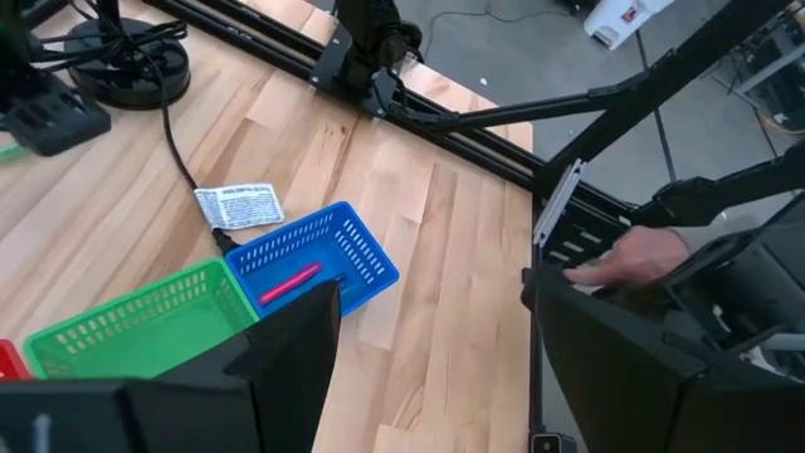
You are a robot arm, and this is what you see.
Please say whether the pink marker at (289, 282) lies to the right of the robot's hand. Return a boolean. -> false
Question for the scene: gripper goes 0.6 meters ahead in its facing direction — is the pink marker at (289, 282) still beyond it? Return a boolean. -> false
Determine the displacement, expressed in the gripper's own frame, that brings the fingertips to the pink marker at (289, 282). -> 0.142 meters to the left; 0.156 meters down; 0.314 meters forward
